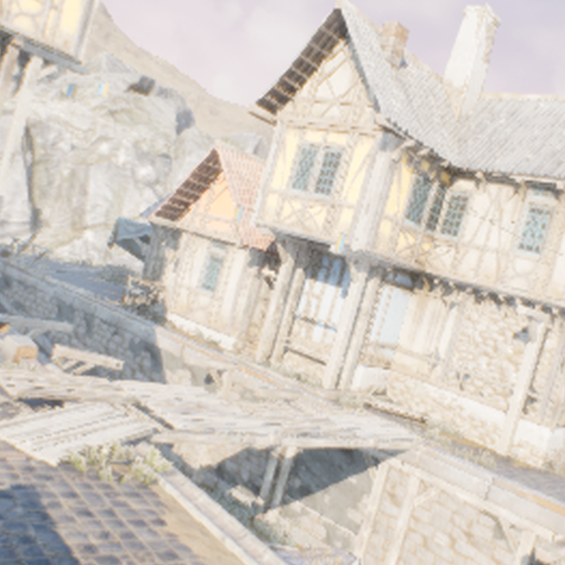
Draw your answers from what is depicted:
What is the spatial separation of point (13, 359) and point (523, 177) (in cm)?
1252

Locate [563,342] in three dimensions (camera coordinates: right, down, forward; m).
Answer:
(7.16, 1.53, 16.66)

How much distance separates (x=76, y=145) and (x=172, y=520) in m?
52.9

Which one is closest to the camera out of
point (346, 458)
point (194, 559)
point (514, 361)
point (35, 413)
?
point (194, 559)

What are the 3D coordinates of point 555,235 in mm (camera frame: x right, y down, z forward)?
(6936, -1191, 16721)

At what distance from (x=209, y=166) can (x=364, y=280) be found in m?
7.76

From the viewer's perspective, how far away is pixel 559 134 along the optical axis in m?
18.0

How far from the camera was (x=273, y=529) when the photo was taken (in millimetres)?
16565

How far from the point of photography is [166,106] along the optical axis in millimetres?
61983

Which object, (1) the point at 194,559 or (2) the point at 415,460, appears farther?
(2) the point at 415,460

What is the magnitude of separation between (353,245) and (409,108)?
13.0ft

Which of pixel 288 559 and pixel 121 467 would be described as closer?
pixel 288 559

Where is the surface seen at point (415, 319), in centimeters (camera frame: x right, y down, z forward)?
(398, 108, 1981)

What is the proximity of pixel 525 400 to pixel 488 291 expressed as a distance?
3016 mm

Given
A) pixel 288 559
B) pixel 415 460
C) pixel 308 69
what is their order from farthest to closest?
1. pixel 308 69
2. pixel 415 460
3. pixel 288 559

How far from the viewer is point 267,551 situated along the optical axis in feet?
24.6

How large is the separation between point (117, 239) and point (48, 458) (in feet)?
81.8

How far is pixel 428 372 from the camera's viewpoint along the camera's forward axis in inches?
754

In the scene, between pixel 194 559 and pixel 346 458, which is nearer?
pixel 194 559

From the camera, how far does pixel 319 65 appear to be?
18945 millimetres

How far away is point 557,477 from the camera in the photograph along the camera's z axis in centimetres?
1576

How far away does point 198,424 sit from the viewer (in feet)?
36.8

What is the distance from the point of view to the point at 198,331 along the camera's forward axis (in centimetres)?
2316
